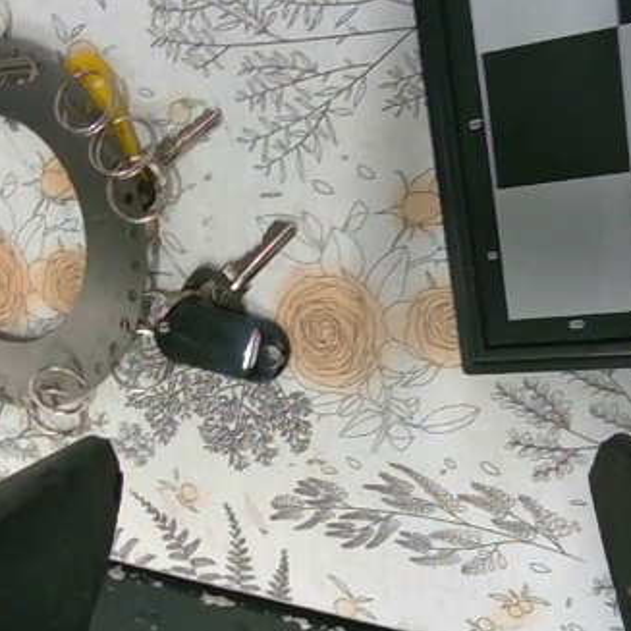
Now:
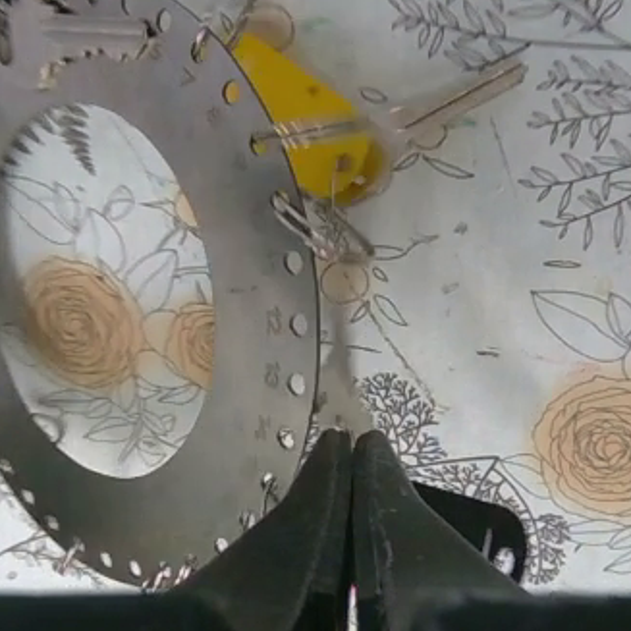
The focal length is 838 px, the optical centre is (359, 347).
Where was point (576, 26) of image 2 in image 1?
[252, 31]
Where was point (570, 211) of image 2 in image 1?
[269, 156]
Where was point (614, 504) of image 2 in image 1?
[336, 378]
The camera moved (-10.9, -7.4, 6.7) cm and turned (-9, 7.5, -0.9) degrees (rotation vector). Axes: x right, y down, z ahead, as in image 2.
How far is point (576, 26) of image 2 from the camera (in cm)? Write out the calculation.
In image 1: (252, 31)
Lens distortion: small
Without the rotation = (252, 31) rotated by (9, -7.5, 0.9) degrees = (131, -144)
Shift in x = 131 − 576 = -445 px
Pixels from centre = 131 − 359 = -228 px
Depth = (focal length × move right − pixels from centre × move ahead) ÷ shift = (838 × (-10.9) − (-228) × 6.7) ÷ (-445) = (-9134.2 − (-1527.6)) ÷ (-445) = -7606.6 ÷ (-445) = 17.1 cm
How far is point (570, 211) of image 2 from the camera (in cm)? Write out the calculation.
In image 1: (269, 156)
Lens distortion: small
Without the rotation = (269, 156) rotated by (9, -7.5, 0.9) degrees = (152, 2)
Shift in x = 152 − 570 = -418 px
Pixels from centre = 152 − 359 = -207 px
Depth = (focal length × move right − pixels from centre × move ahead) ÷ shift = (838 × (-10.9) − (-207) × 6.7) ÷ (-418) = (-9134.2 − (-1386.9)) ÷ (-418) = -7747.3 ÷ (-418) = 18.5 cm
